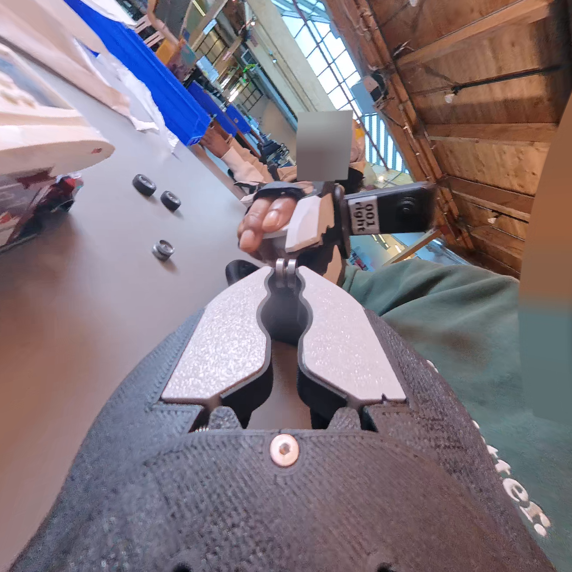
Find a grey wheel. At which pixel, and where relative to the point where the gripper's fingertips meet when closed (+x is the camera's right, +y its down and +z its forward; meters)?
(163, 249), offset (-0.116, -0.026, 0.084)

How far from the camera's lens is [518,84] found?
2588 millimetres

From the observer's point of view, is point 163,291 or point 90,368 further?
point 163,291

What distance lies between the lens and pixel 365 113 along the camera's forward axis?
13.749 ft

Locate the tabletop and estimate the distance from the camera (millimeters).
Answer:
[93,309], 152 millimeters

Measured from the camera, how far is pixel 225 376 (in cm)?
6.9

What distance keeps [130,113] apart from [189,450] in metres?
0.559

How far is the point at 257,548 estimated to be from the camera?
0.125 ft

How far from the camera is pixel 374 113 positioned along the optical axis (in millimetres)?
4068

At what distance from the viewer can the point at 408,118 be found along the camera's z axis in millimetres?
4210

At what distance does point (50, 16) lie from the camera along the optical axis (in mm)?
291

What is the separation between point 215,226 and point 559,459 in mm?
435

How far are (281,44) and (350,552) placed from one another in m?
7.080

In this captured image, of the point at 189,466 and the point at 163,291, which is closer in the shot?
the point at 189,466

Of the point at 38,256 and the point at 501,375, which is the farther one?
the point at 501,375

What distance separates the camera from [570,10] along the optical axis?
5.985 feet

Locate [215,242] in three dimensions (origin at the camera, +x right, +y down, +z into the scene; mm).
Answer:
(-105, -65, 358)

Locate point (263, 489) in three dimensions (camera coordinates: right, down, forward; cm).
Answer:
(-0.4, 3.8, 4.5)

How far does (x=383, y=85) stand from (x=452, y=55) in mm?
974
